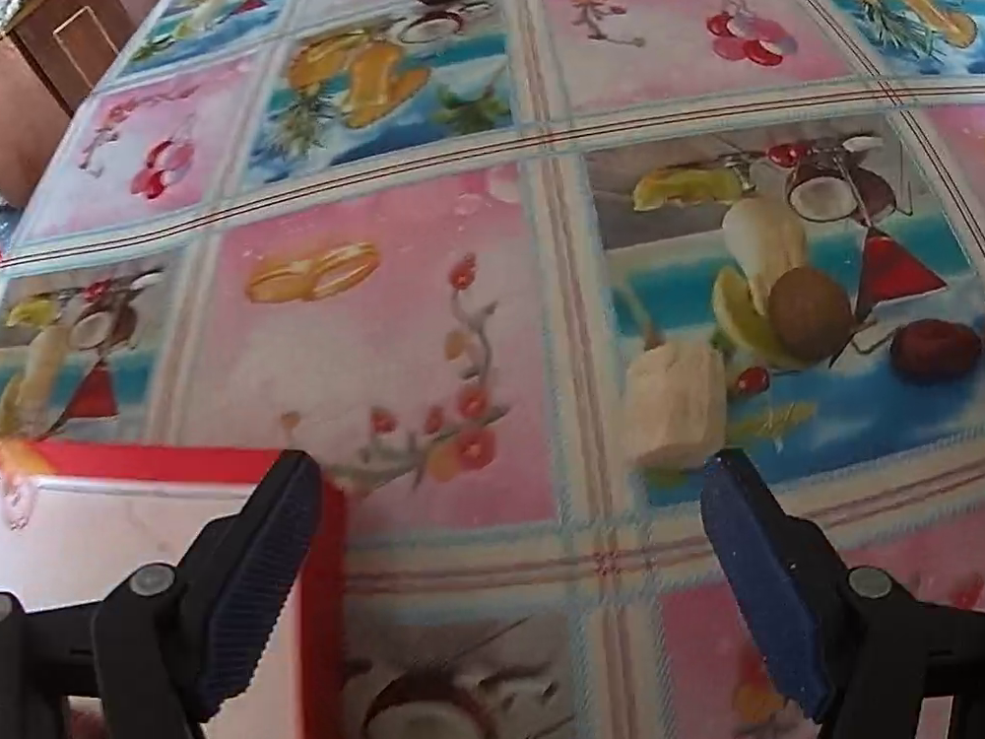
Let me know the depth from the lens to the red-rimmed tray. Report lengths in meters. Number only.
0.138
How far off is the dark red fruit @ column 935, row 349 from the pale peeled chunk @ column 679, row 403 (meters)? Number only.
0.082
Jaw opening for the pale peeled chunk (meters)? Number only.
0.024
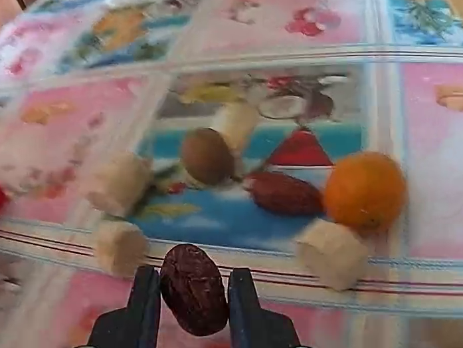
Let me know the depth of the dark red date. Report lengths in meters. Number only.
0.113
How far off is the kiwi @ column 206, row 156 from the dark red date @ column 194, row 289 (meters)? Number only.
0.077
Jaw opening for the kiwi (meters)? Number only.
0.022
